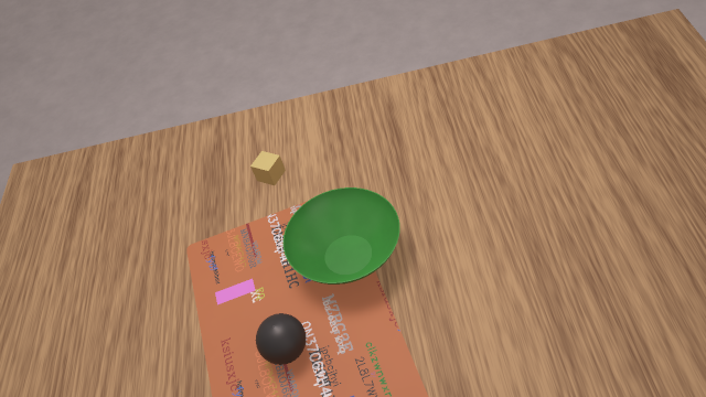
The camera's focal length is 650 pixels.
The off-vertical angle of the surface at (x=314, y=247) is 48°.
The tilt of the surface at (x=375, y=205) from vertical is 36°.
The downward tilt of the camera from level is 48°.
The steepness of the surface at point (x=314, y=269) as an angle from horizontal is 44°.
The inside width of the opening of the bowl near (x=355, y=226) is 13 cm.
